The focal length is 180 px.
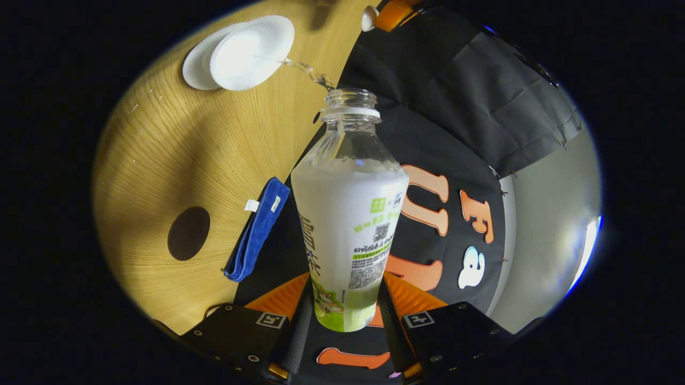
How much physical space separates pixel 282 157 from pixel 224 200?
0.760 ft

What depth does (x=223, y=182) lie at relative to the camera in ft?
0.781

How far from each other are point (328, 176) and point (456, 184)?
2.759 ft

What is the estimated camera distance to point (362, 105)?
2.84 inches

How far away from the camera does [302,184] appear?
7.0 cm

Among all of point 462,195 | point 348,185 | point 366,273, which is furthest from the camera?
point 462,195

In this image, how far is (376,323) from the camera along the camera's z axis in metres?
0.409

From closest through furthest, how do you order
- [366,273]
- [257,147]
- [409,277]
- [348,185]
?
[348,185]
[366,273]
[257,147]
[409,277]

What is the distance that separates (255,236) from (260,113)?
1.142 ft

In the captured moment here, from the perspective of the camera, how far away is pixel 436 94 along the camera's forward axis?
2.051 ft

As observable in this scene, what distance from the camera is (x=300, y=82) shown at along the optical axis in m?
0.287

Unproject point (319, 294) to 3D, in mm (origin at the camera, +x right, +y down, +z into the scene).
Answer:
(-16, 75, 97)

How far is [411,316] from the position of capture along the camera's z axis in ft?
0.200

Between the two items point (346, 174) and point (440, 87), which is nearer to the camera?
point (346, 174)

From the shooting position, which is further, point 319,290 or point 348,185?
point 319,290

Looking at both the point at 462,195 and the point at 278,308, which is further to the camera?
the point at 462,195

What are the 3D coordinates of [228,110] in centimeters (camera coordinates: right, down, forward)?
(-15.6, -13.2, 16.3)

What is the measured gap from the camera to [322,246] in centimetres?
7.6

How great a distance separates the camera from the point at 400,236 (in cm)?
53.4

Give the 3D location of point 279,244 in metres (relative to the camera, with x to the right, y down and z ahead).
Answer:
(-0.196, 0.162, 0.473)

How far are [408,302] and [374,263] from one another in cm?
4.0

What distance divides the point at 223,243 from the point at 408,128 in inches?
32.91

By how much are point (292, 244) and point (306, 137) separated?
396mm
